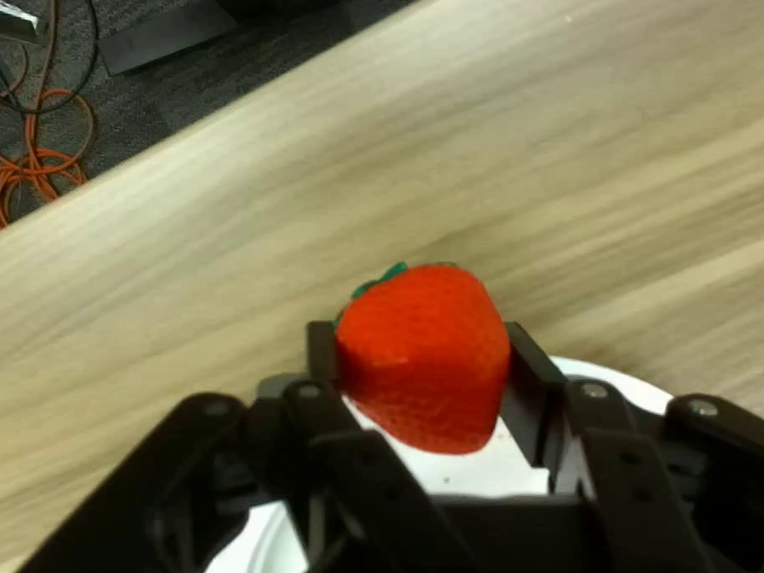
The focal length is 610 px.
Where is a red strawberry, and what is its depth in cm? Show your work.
Location: (421, 328)
Endpoints: (423, 266), (423, 449)
Size in the image = 449 − 266 = 183 px
True size ≈ 4.6 cm
Depth = focal length × true size ÷ size in the image = 610 × 4.6 ÷ 183 = 15.3 cm
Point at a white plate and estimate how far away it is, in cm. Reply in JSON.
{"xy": [488, 474], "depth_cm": 23.5}
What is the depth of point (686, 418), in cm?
11.6
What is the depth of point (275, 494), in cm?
12.0
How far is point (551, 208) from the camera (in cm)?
20.9
